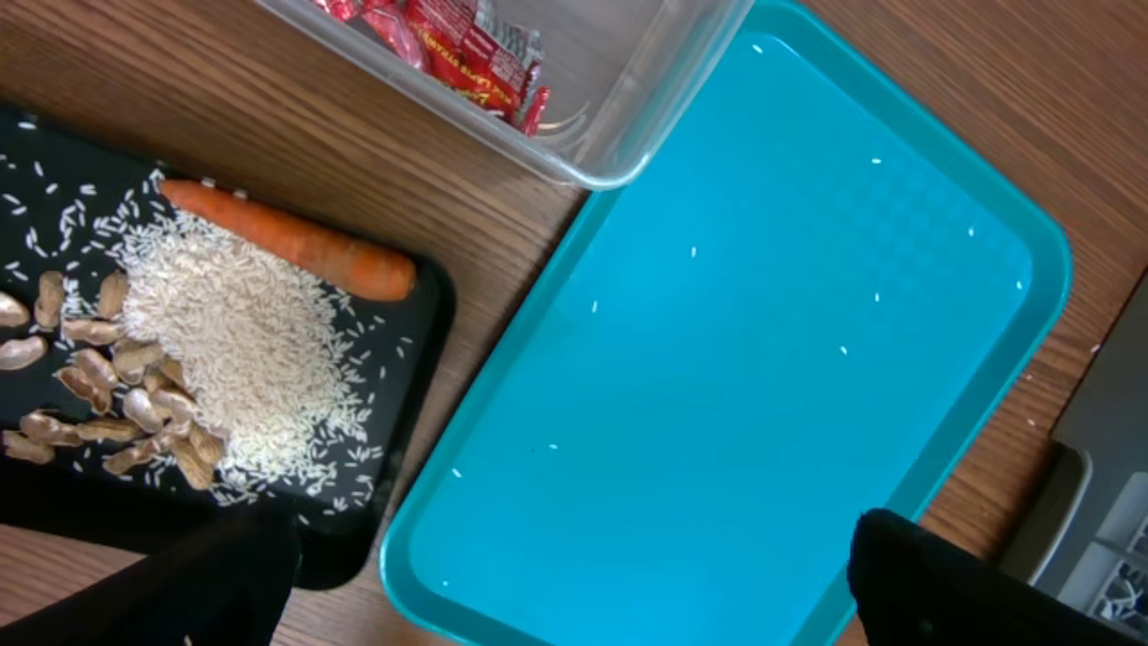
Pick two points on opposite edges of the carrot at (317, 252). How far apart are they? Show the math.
Actual size ≈ 12.5 cm
Edges: (169, 200), (412, 286)
Size in pixels = √((412 − 169)² + (286 − 200)²) = 258 px
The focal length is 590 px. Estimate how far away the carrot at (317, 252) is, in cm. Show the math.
Depth = focal length × actual size / size in pixels = 590 × 12.5 / 258 = 28.6 cm
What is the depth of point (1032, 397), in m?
0.407
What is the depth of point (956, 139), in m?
0.341
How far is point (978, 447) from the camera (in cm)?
40.6
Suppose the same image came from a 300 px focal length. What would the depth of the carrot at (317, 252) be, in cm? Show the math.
Depth = focal length × actual size / size in pixels = 300 × 12.5 / 258 = 14.5 cm
